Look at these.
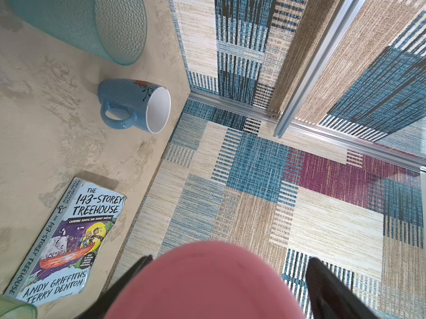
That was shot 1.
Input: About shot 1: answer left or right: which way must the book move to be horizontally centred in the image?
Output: right
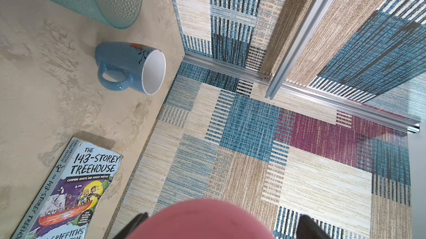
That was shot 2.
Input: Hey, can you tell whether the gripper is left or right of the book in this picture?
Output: right
